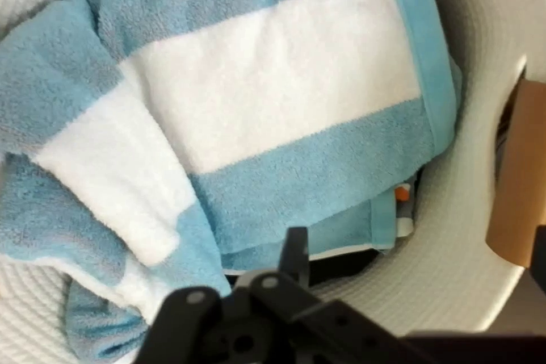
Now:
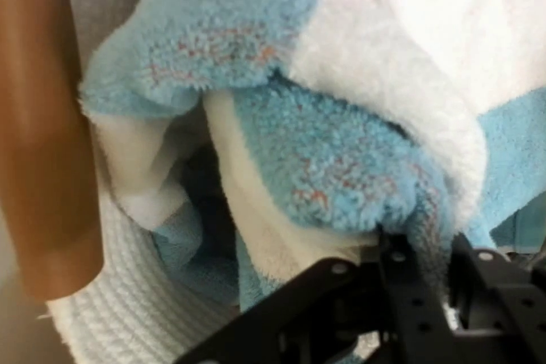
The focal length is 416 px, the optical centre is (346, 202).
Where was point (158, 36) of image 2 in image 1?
out of view
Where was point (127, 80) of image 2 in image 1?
out of view
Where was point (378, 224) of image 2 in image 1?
moved
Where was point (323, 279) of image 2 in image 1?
on the gripper
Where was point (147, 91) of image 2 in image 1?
out of view
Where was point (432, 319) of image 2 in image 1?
on the gripper
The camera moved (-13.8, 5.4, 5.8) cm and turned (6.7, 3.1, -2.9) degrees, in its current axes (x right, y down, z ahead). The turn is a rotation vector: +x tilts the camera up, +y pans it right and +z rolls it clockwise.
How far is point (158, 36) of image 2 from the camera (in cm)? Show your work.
In image 1: out of view, so can't triangulate
Depth ≈ 12.5 cm
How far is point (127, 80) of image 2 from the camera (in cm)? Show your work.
In image 1: out of view, so can't triangulate
Depth ≈ 13.3 cm
